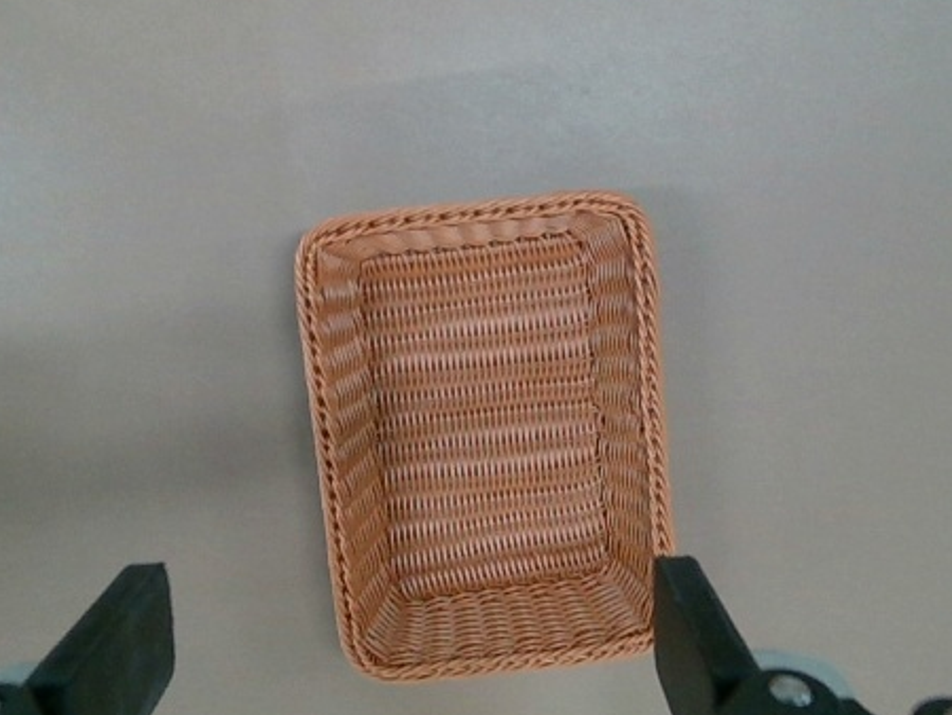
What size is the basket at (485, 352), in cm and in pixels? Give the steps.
True size ≈ 32.7 cm
Edge pixels: (468, 207), (514, 670)
Size in the image = √((514 - 468)² + (670 - 207)²) = 465 px
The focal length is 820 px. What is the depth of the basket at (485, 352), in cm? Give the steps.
Depth = focal length × true size / size in the image = 820 × 32.7 / 465 = 57.7 cm
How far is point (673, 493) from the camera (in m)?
0.643
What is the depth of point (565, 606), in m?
0.619
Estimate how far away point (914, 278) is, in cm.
62.5
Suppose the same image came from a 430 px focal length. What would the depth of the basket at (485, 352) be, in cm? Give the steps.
Depth = focal length × true size / size in the image = 430 × 32.7 / 465 = 30.2 cm
